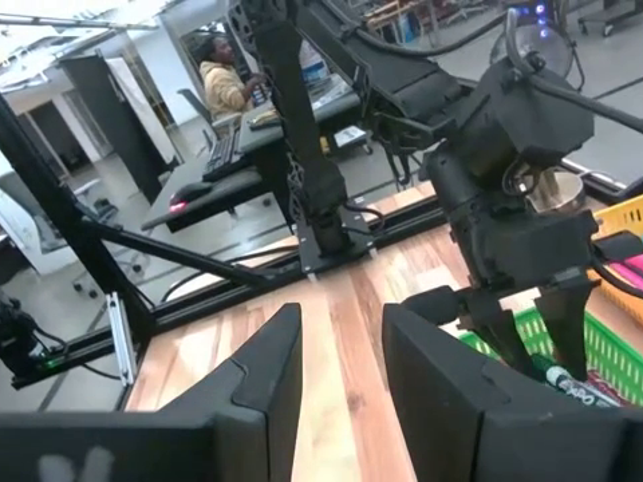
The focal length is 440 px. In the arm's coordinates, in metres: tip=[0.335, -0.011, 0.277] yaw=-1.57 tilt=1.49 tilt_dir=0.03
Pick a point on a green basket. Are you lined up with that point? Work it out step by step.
Green basket: at (636, 379)
Going straight down, the gripper lands: below the image
Offset right in the image ~ 0.171 m
Offset up in the image ~ 0.155 m
Image right, in the arm's axes = (cos(yaw), sin(yaw)) = (cos(-1.57), sin(-1.57)) = (0.001, -1.000)
Image up, in the arm's axes = (-sin(yaw), cos(yaw)) = (1.000, 0.001)
Move = offset right * image right + offset up * image up = 0.171 * (0.001, -1.000) + 0.155 * (1.000, 0.001) = (0.155, -0.171) m
Goal = tip + move = (0.335, -0.011) + (0.155, -0.171) = (0.490, -0.182) m
Length of the move = sqrt(0.155**2 + (-0.171)**2) = 0.231 m
Lined up (within 0.02 m)? 0.231 >= 0.02, so no
